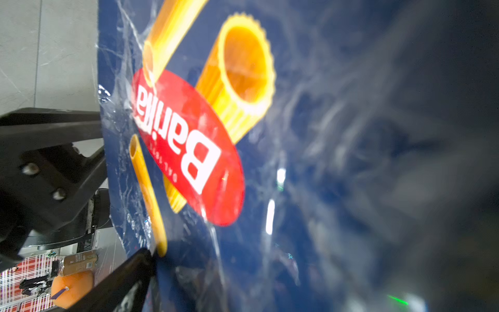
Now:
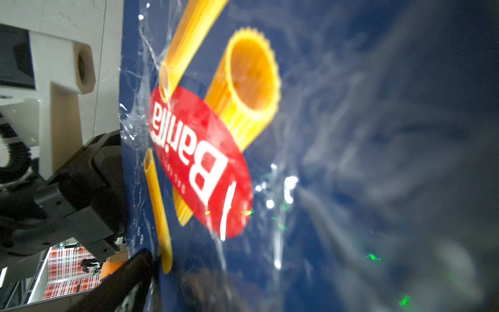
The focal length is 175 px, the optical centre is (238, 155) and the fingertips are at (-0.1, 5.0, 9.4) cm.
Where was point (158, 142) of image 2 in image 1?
[144, 128]
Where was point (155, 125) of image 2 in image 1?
[140, 110]
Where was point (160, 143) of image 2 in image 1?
[146, 129]
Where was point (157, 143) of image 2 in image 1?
[143, 130]
